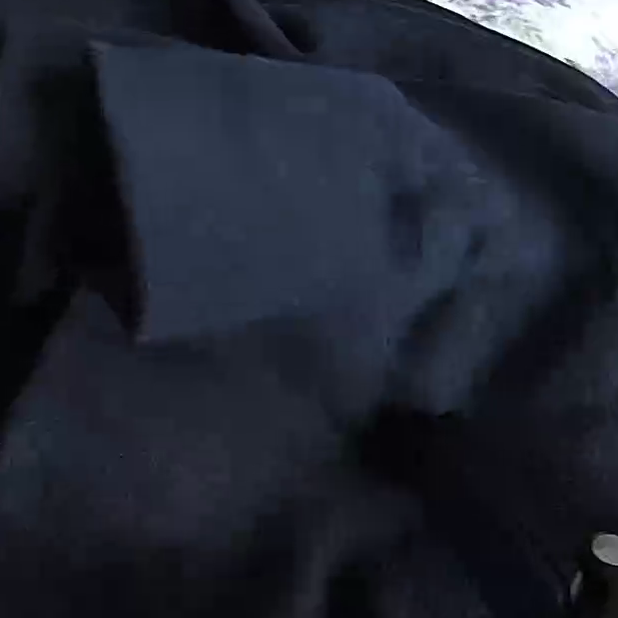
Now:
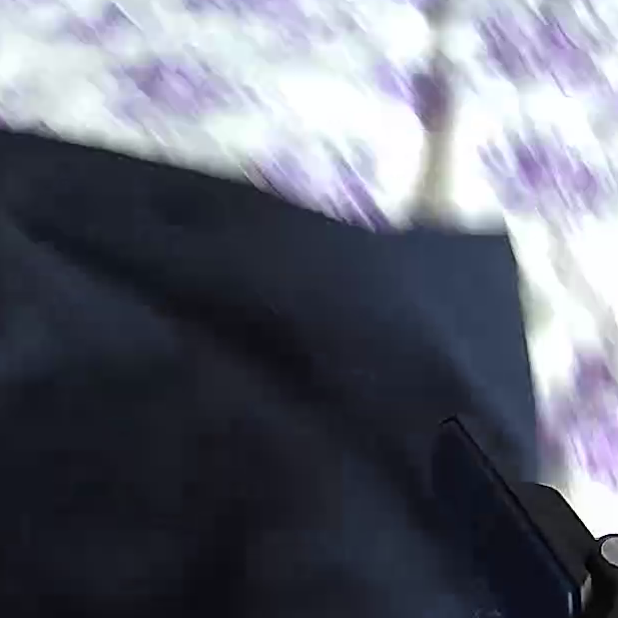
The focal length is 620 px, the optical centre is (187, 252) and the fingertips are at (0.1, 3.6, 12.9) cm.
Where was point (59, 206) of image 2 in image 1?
[429, 70]
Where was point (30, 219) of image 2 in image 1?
[407, 82]
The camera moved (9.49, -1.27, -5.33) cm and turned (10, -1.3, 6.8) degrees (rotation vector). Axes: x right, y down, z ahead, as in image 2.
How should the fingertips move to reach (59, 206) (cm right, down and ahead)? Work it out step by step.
Match in image 1: (429, 70)
Lens distortion: large, but it has little effect on this depth
Corrected for the turn = (429, 70) rotated by (-10, 1.3, -6.8) degrees = (419, 155)
Shift in x = 419 − 59 = 360 px
Pixels from centre = 419 − 187 = 232 px
Depth = (focal length × move right − pixels from centre × move ahead) ÷ shift = (620 × 9.49 − 232 × (-5.33)) ÷ 360 = (5883.8 − (-1236.56)) ÷ 360 = 7120.36 ÷ 360 = 19.8 cm
Right of the camera = (x − centre x) × depth ÷ focal length = (59 − 187) × 19.8 ÷ 620 = -4.1 cm
Down from the camera = (y − centre y) × depth ÷ focal length = (206 − 252) × 19.8 ÷ 620 = -1.5 cm
From the fingertips = (right, down, depth) − fingertips = (-4.1, -1.5, 19.8) − (0.1, 3.6, 12.9) = (-4.2, -5.1, 6.9) cm
Is that point where the fingertips would close? no
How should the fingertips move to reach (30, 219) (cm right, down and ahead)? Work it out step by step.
Match in image 1: (407, 82)
Lens distortion: large, but it has little effect on this depth
Corrected for the turn = (407, 82) rotated by (-10, 1.3, -6.8) degrees = (400, 168)
Shift in x = 400 − 30 = 370 px
Pixels from centre = 400 − 187 = 213 px
Depth = (focal length × move right − pixels from centre × move ahead) ÷ shift = (620 × 9.49 − 213 × (-5.33)) ÷ 370 = (5883.8 − (-1135.29)) ÷ 370 = 7019.09 ÷ 370 = 19.0 cm
Right of the camera = (x − centre x) × depth ÷ focal length = (30 − 187) × 19.0 ÷ 620 = -4.8 cm
Down from the camera = (y − centre y) × depth ÷ focal length = (219 − 252) × 19.0 ÷ 620 = -1.0 cm
From the fingertips = (right, down, depth) − fingertips = (-4.8, -1.0, 19.0) − (0.1, 3.6, 12.9) = (-4.9, -4.6, 6.1) cm
Is that point where the fingertips would close? no
